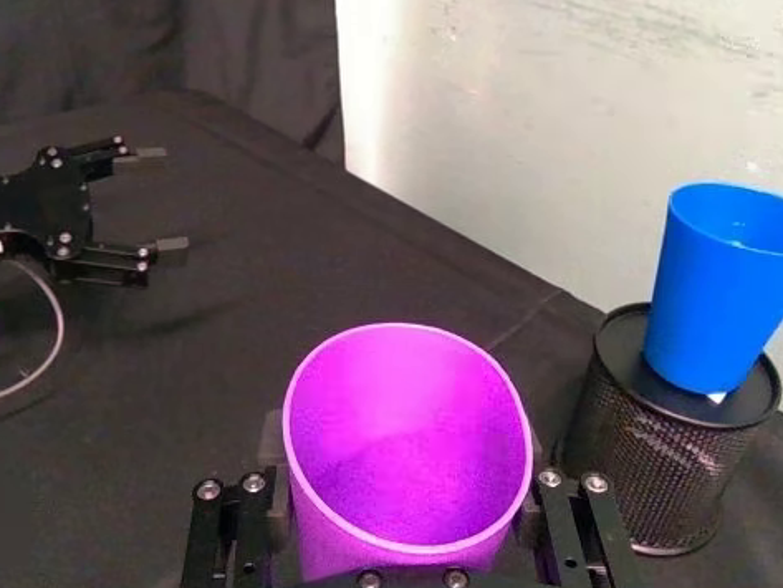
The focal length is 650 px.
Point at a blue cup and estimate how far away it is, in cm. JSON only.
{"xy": [697, 322], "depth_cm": 27.6}
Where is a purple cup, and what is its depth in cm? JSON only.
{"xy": [406, 428], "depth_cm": 17.1}
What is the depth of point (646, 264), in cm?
75.9
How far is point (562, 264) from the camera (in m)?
0.860
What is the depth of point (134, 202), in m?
0.613
